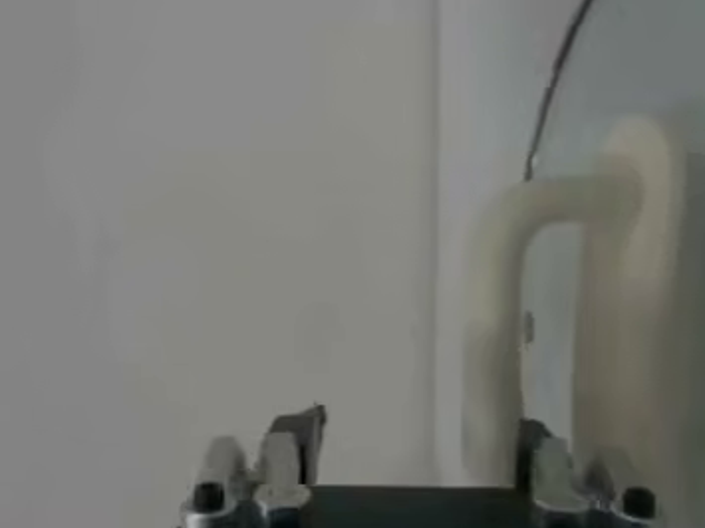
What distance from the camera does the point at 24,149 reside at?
0.482 metres

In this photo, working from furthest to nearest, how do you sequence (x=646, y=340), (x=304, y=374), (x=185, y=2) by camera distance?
1. (x=304, y=374)
2. (x=185, y=2)
3. (x=646, y=340)

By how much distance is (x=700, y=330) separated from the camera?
0.599 ft

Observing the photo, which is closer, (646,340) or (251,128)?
(646,340)

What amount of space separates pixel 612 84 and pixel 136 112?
0.362m

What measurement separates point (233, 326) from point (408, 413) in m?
0.157

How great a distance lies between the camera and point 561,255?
277mm

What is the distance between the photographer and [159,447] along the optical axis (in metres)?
0.521

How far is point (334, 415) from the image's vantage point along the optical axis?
0.526 m

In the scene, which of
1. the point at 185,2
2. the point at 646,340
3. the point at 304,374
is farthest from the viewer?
the point at 304,374

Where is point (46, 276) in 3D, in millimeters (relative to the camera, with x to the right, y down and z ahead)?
(-228, 10, 497)

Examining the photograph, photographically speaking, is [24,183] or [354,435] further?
[354,435]

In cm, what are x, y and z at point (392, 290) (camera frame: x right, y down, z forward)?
(3.2, 2.1, 51.4)

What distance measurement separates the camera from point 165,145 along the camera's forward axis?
1.602ft

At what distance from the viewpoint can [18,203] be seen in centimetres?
48.7

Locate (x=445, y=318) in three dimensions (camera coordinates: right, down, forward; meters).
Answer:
(0.071, 0.041, 0.489)

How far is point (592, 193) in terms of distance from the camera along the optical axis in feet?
0.676

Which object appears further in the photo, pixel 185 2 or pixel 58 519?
pixel 58 519

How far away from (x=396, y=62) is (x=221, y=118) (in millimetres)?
137

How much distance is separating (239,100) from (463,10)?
0.176 meters

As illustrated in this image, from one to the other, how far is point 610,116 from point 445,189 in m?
0.245

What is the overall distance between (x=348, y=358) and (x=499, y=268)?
330 mm

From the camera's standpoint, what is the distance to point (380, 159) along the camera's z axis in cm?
49.9
